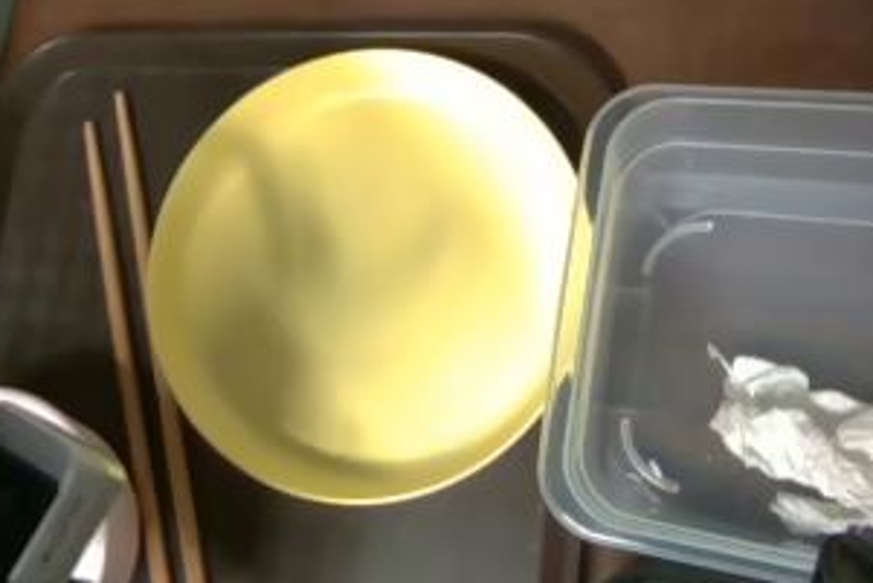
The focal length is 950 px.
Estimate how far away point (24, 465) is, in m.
0.259
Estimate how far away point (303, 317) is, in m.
0.402
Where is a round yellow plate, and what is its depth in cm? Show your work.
Pixel: (358, 247)
Edge pixels: (319, 497), (392, 50)
Size in the image = sqrt((392 - 319)^2 + (497 - 50)^2) = 453 px
True size ≈ 18.8 cm
Depth = focal length * true size / size in the image = 950 * 18.8 / 453 = 39.4 cm
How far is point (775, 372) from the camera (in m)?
0.325
